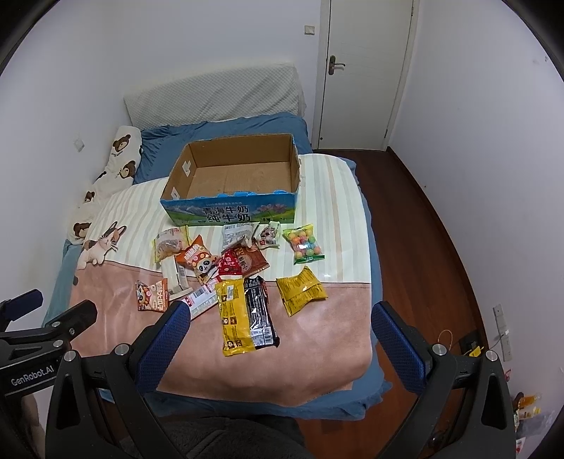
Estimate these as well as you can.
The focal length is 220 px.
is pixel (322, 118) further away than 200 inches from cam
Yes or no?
no
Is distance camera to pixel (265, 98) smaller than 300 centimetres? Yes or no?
yes
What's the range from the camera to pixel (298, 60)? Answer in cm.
139.2 centimetres
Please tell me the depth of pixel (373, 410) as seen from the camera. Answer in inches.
33.3 inches
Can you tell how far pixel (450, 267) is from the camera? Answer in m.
1.376 metres
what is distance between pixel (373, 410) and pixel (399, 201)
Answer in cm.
171.0 centimetres
